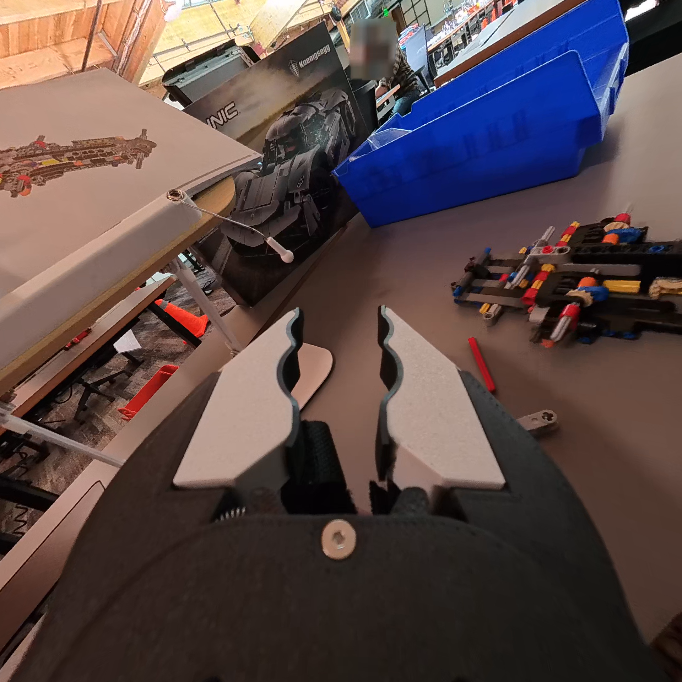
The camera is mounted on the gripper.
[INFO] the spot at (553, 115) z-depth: 25.1 centimetres
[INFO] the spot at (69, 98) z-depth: 25.3 centimetres
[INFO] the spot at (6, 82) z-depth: 378.8 centimetres
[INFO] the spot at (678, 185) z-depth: 21.0 centimetres
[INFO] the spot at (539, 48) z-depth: 35.8 centimetres
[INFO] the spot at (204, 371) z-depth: 41.6 centimetres
